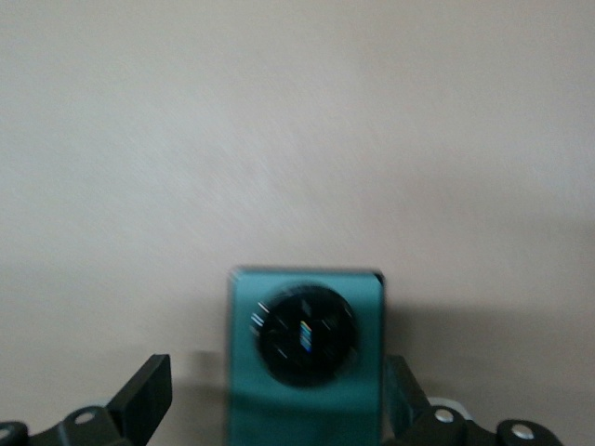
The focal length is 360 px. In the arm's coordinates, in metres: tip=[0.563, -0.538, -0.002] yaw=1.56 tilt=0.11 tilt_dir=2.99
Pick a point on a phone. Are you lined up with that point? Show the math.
Phone: at (276, 395)
Going straight down, the gripper lands at: (277, 363)
Offset right in the image ≈ 0.000 m
Offset up in the image ≈ -0.009 m
Image right, in the arm's axes = (cos(yaw), sin(yaw)) = (cos(1.56), sin(1.56)) = (0.011, 1.000)
Image up, in the arm's axes = (-sin(yaw), cos(yaw)) = (-1.000, 0.011)
Move = offset right × image right + offset up × image up = 0.000 × (0.011, 1.000) + (-0.009) × (-1.000, 0.011) = (0.009, 0.000) m
Target = tip + move = (0.563, -0.538) + (0.009, 0.000) = (0.572, -0.538) m
Length of the move = √(0.009² + 0.000²) = 0.009 m
Lined up (within 0.02 m)? 0.009 < 0.02, so yes
